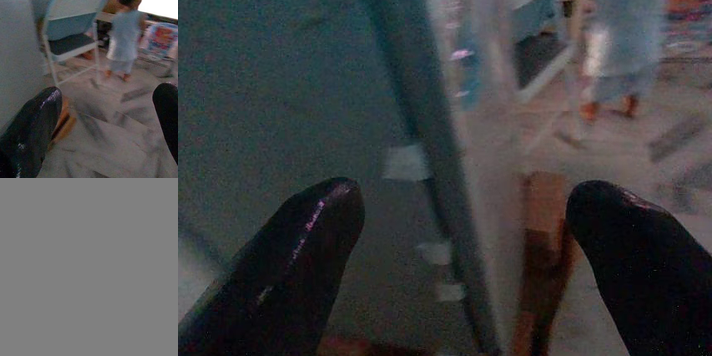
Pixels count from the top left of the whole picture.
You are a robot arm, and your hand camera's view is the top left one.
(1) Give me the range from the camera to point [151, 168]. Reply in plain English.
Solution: I'd estimate 0.820 metres.
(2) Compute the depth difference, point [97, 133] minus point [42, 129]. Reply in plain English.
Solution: Roughly 0.863 metres farther from the camera.
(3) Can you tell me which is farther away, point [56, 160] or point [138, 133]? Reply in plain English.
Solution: point [138, 133]
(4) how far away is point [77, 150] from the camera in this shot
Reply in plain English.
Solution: Depth: 0.858 metres.
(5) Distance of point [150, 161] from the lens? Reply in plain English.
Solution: 0.842 metres or so.
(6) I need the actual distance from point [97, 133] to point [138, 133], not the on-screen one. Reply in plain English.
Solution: They're about 0.269 metres apart.
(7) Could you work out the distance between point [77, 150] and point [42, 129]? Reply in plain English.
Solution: 0.852 metres
